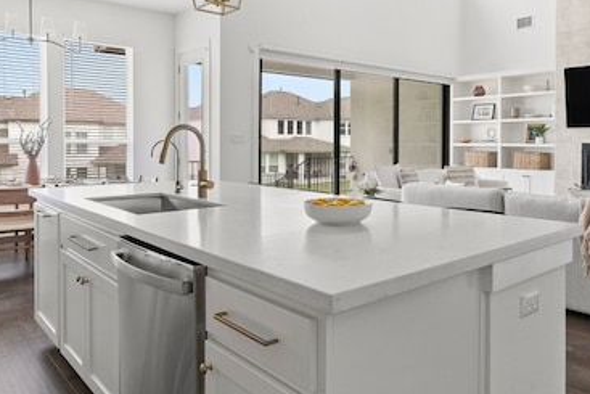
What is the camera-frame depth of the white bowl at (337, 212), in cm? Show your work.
Edges: (304, 209), (371, 209)
Real size across the line of sight ≈ 22.8 cm
Size in pixels = 371 - 304 = 67 px
Focal length ≈ 510 px
Distance = focal length × real size / size in pixels = 510 × 22.8 / 67 = 173.6 cm
